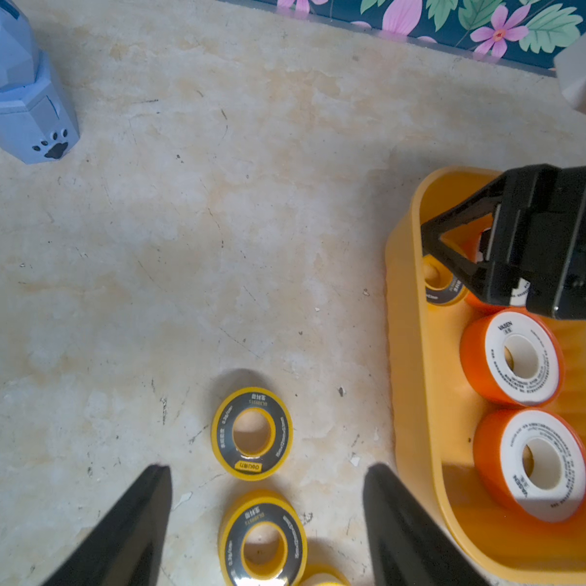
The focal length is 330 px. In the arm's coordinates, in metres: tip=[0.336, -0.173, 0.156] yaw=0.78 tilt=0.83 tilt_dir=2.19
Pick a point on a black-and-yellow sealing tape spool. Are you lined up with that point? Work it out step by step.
Black-and-yellow sealing tape spool: at (257, 465)
Where the gripper would land if lowered vertically: (239, 447)
Error right in the image ≈ 0.013 m
Error up in the image ≈ -0.010 m
Image right, in the arm's axes = (cos(yaw), sin(yaw)) = (cos(0.78), sin(0.78)) = (0.711, 0.703)
Image up, in the arm's axes = (-sin(yaw), cos(yaw)) = (-0.703, 0.711)
Move = error right × image right + error up × image up = 0.013 × (0.711, 0.703) + (-0.010) × (-0.703, 0.711) = (0.016, 0.002) m
Target = tip + move = (0.336, -0.173) + (0.016, 0.002) = (0.352, -0.171) m
Length of the move = √(0.016² + 0.002²) = 0.016 m
Lined up (within 0.02 m)? 0.016 < 0.02, so yes
